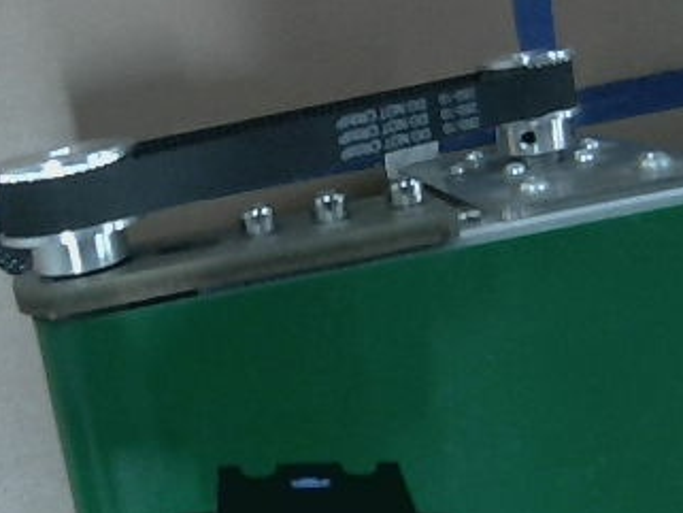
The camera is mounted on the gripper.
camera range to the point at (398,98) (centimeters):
19.8
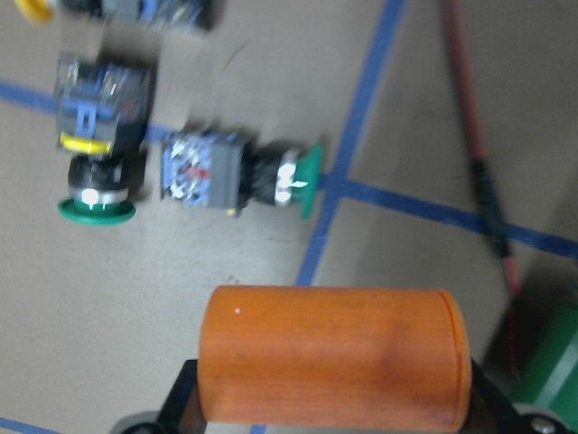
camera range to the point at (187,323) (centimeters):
27.0
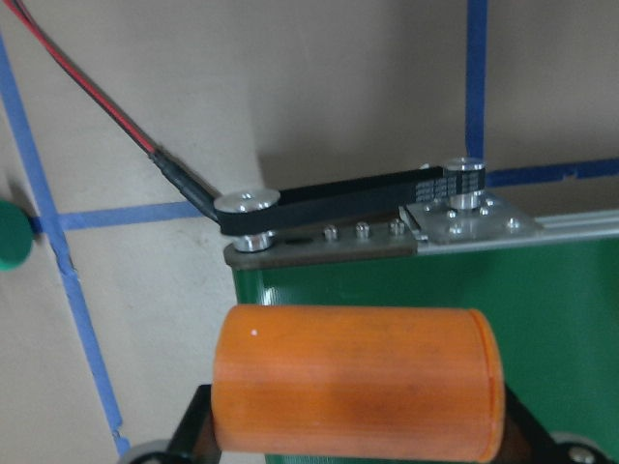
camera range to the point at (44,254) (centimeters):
26.1
